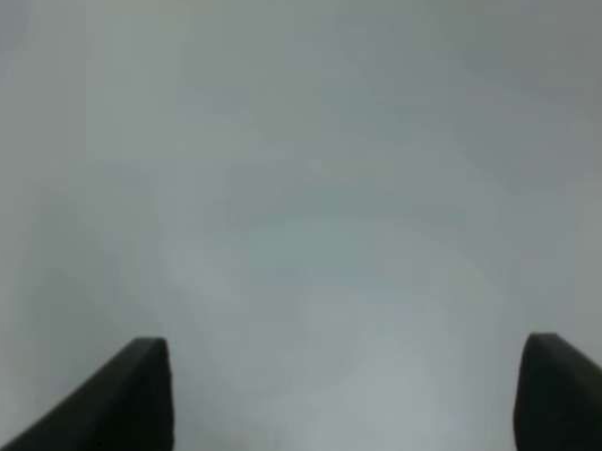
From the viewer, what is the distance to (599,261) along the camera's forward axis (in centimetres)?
22.3

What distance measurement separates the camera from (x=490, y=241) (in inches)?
8.71

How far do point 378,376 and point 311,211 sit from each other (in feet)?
0.201

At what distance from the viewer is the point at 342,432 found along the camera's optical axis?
0.236 meters

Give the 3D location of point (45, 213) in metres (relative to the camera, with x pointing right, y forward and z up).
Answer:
(-0.080, 0.221, 0.004)

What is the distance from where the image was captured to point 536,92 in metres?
0.209

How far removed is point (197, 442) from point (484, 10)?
0.169 meters

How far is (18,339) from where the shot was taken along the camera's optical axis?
0.232 m

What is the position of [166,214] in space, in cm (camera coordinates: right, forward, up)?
(-4.3, 22.1, 0.4)

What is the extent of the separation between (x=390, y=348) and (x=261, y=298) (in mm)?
46

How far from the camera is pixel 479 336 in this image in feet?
0.752

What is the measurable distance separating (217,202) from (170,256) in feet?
0.078

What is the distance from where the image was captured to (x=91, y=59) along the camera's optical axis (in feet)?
0.682

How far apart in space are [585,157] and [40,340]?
18.5 centimetres

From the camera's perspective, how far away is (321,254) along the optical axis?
0.731 ft

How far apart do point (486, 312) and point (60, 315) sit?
0.458 ft

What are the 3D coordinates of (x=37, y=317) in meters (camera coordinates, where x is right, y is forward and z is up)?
(-0.086, 0.230, -0.030)

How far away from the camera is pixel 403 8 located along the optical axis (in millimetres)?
203
